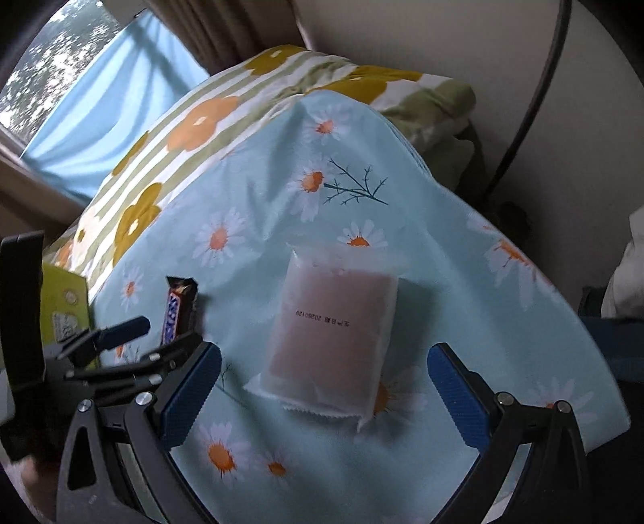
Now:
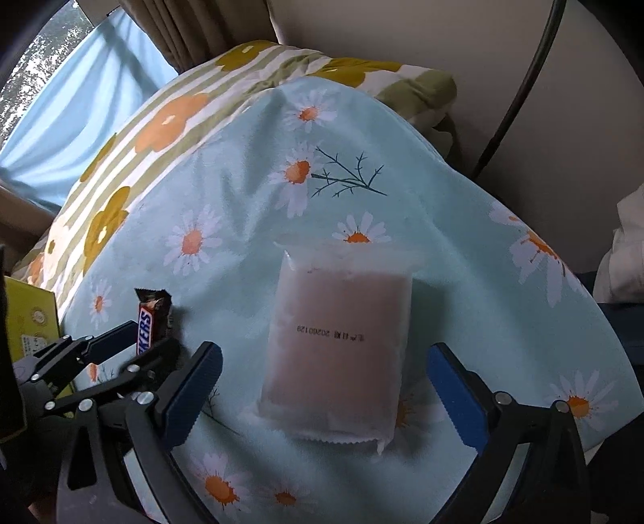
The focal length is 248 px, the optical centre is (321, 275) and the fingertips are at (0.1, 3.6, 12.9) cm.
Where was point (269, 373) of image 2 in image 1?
[272, 351]
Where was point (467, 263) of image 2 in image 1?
[454, 267]
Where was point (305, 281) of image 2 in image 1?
[306, 275]
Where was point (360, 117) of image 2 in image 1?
[369, 133]
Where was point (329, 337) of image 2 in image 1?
[320, 321]
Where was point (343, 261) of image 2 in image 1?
[340, 260]
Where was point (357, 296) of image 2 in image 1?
[347, 289]
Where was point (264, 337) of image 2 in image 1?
[272, 321]
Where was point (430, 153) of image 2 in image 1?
[421, 169]
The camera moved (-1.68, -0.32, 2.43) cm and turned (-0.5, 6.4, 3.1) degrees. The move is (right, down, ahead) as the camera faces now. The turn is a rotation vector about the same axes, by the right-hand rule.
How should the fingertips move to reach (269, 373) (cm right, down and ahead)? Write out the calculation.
Match in image 1: (272, 351)
Lens distortion: small
With the camera's turn undone = (272, 351) rotated by (0.5, -6.4, -3.1) degrees = (247, 354)
Parallax in x = 247 - 269 = -22 px
Pixels from centre = 247 - 321 = -74 px
Depth = (focal length * move right - pixels from centre * move ahead) / parallax = (248 * (-1.68) - (-74) * 2.43) / (-22) = (-416.64 - (-179.82)) / (-22) = -236.82 / (-22) = 10.8 cm
Right of the camera: about -2.4 cm
Down from the camera: about 4.6 cm
From the fingertips = (right, down, depth) - fingertips = (-2.4, 4.6, 10.8) - (0.1, 3.6, 12.9) = (-2.5, 1.0, -2.1) cm
Between the fingers? maybe
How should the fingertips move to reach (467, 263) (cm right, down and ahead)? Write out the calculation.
Match in image 1: (454, 267)
Lens distortion: too large to triangulate
Estimated depth: about 12.6 cm
Right of the camera: about 8.5 cm
Down from the camera: about -0.7 cm
From the fingertips = (right, down, depth) - fingertips = (8.5, -0.7, 12.6) - (0.1, 3.6, 12.9) = (8.4, -4.3, -0.3) cm
Between the fingers? no
